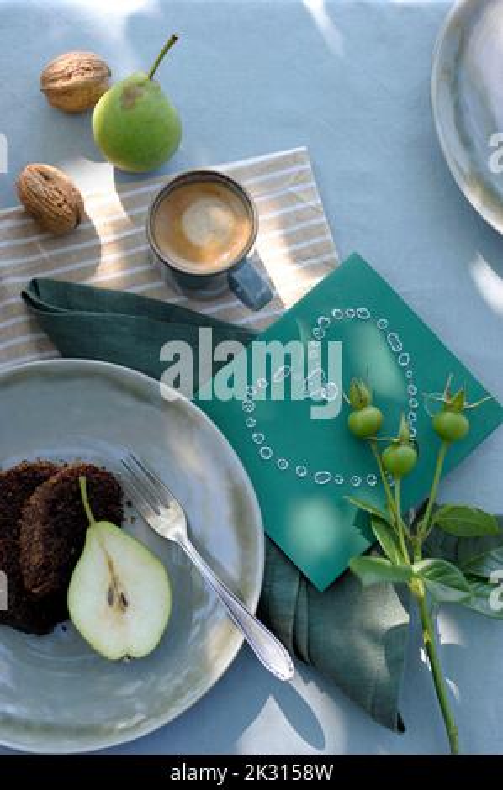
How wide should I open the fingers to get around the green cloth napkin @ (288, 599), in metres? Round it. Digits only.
0.14
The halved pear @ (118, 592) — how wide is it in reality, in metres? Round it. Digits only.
0.07
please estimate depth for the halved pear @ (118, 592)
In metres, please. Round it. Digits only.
1.15
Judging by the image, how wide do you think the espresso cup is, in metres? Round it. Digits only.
0.07
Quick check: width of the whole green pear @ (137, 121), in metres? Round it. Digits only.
0.06
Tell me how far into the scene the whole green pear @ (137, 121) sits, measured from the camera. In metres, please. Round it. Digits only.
1.17
